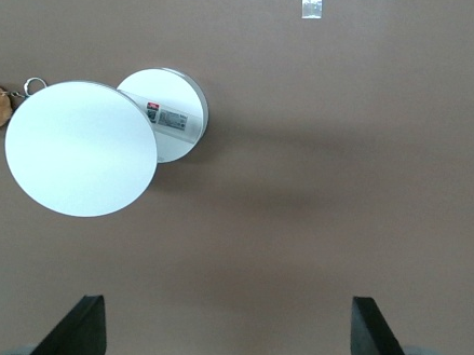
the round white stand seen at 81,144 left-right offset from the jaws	Left 5.2 in
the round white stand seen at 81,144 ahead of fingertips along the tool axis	7.0 in
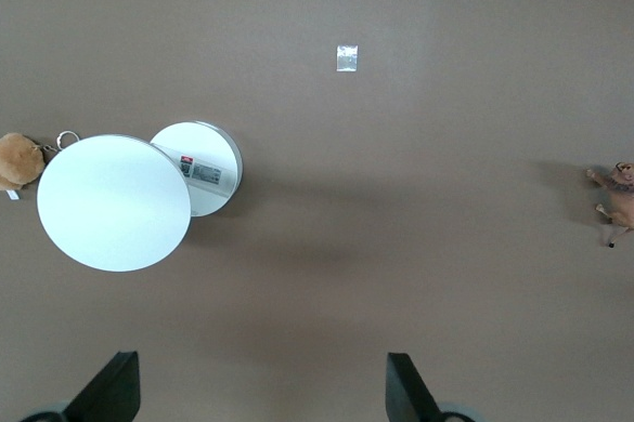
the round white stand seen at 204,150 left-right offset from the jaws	Left 3.7 in
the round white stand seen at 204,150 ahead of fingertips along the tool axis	14.0 in
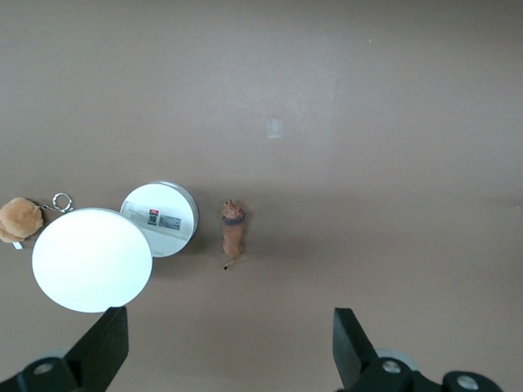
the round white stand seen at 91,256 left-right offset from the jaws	Left 6.3 in
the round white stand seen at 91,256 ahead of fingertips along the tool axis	7.8 in
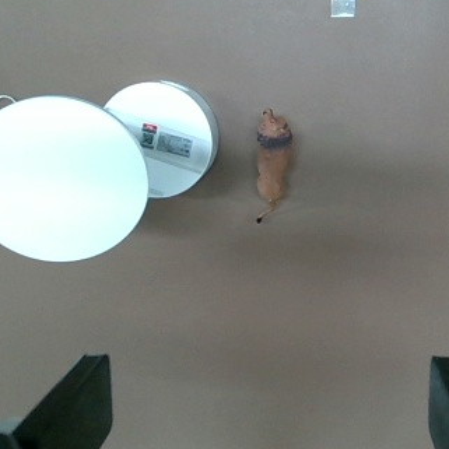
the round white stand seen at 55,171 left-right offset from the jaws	Left 6.2 in
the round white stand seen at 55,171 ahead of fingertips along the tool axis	7.9 in
